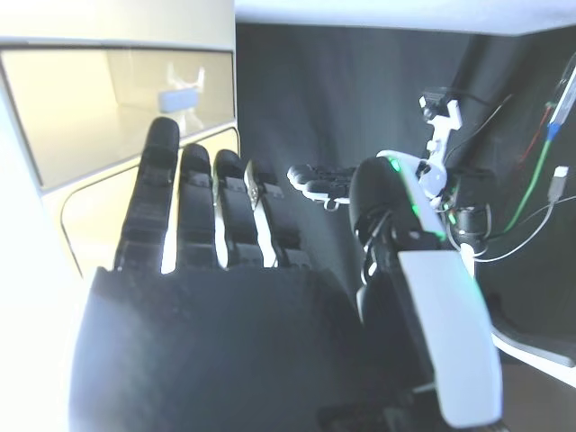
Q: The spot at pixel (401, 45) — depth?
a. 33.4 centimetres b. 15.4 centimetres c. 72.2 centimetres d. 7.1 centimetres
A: c. 72.2 centimetres
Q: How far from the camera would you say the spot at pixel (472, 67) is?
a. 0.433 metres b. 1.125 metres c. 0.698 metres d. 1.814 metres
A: c. 0.698 metres
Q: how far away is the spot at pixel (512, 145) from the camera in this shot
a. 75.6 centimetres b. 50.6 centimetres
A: a. 75.6 centimetres
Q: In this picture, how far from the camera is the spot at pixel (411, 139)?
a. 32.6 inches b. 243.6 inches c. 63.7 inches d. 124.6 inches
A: a. 32.6 inches
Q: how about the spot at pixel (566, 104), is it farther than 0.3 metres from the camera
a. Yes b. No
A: a. Yes
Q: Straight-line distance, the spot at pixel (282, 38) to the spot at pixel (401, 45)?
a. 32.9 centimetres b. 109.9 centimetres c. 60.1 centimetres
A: a. 32.9 centimetres
